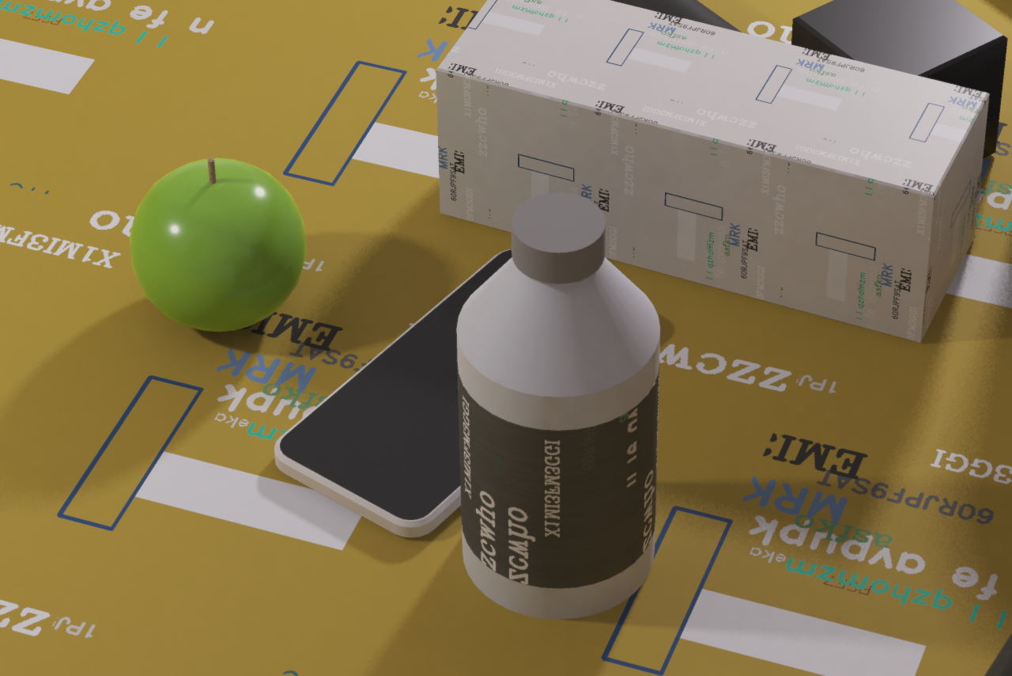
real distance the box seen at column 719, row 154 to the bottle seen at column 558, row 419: 0.2 m
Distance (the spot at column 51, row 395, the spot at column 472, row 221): 0.2 m
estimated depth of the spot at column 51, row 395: 1.3 m
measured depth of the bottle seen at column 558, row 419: 1.1 m
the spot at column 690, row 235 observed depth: 1.3 m
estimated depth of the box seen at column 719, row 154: 1.3 m
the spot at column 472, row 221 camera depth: 1.3 m
